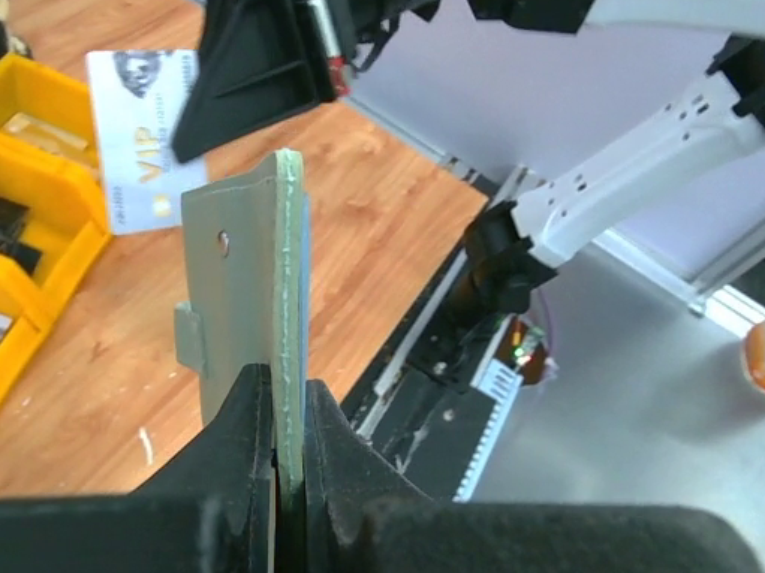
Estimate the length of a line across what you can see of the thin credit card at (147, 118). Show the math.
Physical size ≈ 8.3 cm
Edges: (141, 52), (157, 229)
Size in pixels = sqrt((157 - 141)^2 + (229 - 52)^2) = 178 px
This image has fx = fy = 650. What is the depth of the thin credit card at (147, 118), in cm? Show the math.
Distance from the camera = focal length * physical size / size in pixels = 650 * 8.3 / 178 = 30.3 cm
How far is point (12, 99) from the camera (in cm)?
67.4
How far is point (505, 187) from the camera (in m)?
0.879
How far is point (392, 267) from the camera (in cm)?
73.7
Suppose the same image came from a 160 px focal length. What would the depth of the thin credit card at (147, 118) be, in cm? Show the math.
Distance from the camera = focal length * physical size / size in pixels = 160 * 8.3 / 178 = 7.5 cm
